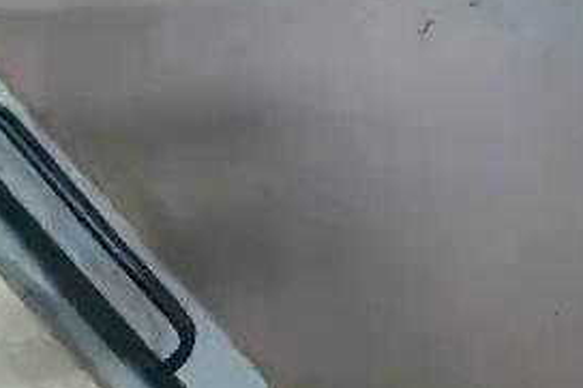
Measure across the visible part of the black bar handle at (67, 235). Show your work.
Actual size ~ 3.7 cm
Opposite edges: (38, 262), (96, 211)
Size in the image = sqrt((96 - 38)**2 + (262 - 211)**2) = 77 px
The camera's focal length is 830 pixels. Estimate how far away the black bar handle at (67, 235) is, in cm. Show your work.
Distance = focal length * actual size / size in the image = 830 * 3.7 / 77 = 39.9 cm
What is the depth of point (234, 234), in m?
0.569
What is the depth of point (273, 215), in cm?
56.7
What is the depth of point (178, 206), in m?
0.566
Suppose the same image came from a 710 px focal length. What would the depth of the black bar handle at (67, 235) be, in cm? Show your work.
Distance = focal length * actual size / size in the image = 710 * 3.7 / 77 = 34.1 cm
